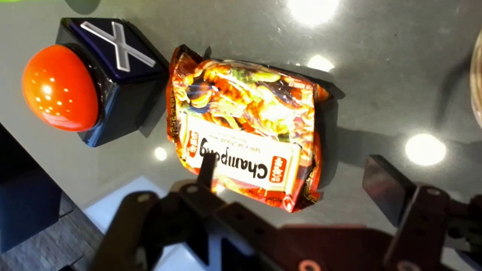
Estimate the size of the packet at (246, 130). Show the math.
Actual size ≈ 15.7 cm
Endpoints: (167, 110), (320, 150)
Size in the image = √((320 - 167)² + (150 - 110)²) = 158 px
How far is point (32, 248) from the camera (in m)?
3.229
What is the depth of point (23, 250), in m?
3.423
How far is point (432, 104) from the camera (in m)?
0.213
